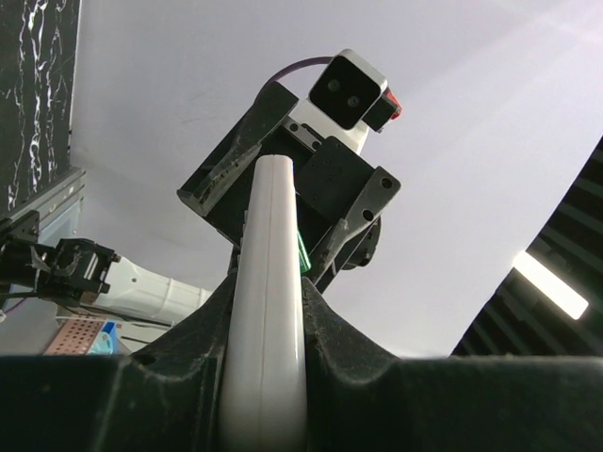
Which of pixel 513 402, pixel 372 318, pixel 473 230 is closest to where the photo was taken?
pixel 513 402

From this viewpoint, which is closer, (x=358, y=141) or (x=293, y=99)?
(x=293, y=99)

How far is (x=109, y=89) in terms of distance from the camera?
0.71 metres

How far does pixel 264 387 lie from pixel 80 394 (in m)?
0.04

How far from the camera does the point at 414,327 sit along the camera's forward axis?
3.242ft

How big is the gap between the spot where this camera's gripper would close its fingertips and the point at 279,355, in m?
0.07

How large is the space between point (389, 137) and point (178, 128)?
1.307 feet

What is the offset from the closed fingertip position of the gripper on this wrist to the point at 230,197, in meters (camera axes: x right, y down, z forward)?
(-0.035, -0.038, 0.116)

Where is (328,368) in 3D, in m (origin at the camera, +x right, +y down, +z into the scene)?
(0.004, 0.023, 0.067)

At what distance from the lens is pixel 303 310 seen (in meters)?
0.11

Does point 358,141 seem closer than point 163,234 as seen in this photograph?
Yes

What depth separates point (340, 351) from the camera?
0.08 m

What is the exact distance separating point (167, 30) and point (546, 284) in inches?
93.66

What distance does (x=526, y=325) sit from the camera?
2497 mm

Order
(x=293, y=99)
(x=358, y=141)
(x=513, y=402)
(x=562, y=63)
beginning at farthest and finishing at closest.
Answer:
(x=562, y=63) > (x=358, y=141) > (x=293, y=99) > (x=513, y=402)

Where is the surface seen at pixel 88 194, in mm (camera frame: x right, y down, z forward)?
(-431, -64, 793)

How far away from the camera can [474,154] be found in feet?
2.65

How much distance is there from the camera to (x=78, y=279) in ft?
1.68

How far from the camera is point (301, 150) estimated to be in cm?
28.7

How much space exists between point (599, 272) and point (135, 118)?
7.730 feet

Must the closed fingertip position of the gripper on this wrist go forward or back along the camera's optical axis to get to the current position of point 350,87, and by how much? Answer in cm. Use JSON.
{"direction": "forward", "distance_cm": 13.8}

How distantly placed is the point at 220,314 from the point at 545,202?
92.0 centimetres

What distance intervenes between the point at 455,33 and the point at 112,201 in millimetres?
712

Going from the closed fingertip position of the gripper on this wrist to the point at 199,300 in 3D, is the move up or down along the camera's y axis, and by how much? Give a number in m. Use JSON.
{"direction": "down", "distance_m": 0.091}

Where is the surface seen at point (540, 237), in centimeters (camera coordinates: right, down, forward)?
(143.8, 7.2, 253.5)

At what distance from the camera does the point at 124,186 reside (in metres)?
0.79

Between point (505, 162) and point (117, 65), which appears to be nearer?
point (117, 65)
